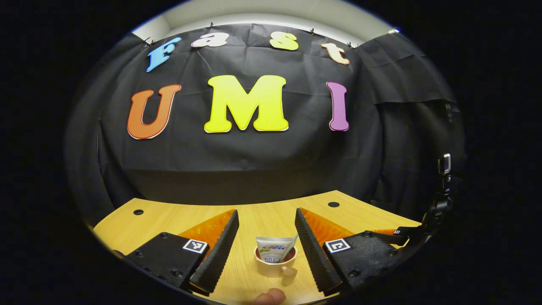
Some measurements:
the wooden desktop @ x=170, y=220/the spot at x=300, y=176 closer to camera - the wooden desktop @ x=170, y=220
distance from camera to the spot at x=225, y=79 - 48.7 cm
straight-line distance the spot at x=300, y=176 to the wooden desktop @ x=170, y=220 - 57.7 cm
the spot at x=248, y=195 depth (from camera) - 53.0 cm
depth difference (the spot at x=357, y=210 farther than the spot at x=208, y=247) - 34.9 cm
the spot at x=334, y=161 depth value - 63.8 cm
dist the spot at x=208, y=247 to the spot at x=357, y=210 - 55.1 cm
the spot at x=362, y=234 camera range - 6.3 cm
